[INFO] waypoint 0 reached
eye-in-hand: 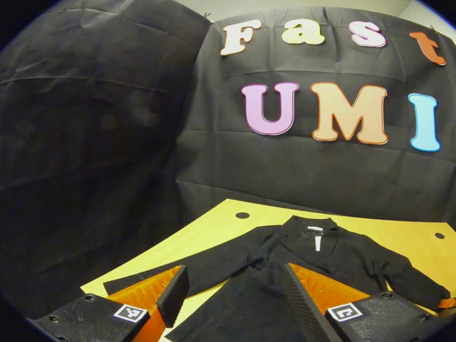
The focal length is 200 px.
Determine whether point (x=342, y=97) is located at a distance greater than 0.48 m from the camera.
yes
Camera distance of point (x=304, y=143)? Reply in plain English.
0.775 m or so.
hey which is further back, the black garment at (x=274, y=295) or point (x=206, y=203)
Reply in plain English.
Looks like point (x=206, y=203).
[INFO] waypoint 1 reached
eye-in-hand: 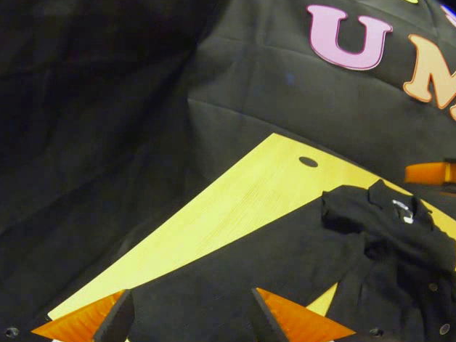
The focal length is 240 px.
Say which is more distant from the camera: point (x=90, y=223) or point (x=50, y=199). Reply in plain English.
Point (x=90, y=223), it's more distant.
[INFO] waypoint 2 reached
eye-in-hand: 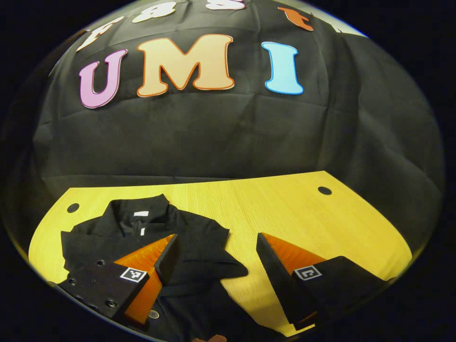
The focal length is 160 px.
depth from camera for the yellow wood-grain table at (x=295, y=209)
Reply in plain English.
Somewhere near 0.343 m.
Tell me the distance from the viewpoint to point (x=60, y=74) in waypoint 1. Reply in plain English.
0.322 m.
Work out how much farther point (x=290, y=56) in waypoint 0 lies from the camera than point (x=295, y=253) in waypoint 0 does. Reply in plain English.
Something like 0.313 m.
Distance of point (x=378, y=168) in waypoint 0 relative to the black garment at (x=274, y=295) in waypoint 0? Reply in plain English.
My estimate is 0.700 m.
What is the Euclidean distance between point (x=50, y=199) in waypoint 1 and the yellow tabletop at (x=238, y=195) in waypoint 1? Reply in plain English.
Best guess: 0.413 m.
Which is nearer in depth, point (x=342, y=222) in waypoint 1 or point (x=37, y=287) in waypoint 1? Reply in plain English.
Point (x=342, y=222) in waypoint 1.
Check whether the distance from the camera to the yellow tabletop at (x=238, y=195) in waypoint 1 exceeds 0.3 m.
yes
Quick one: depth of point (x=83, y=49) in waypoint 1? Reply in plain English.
The depth is 0.343 m.
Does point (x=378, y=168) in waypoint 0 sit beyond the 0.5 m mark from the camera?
yes
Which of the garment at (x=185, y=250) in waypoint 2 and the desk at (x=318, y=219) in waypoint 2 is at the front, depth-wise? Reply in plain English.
The garment is closest.
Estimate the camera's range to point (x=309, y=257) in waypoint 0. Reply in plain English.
Point (x=309, y=257) in waypoint 0 sits about 0.390 m away.
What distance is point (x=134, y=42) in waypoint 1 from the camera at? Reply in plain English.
It's about 0.471 m away.
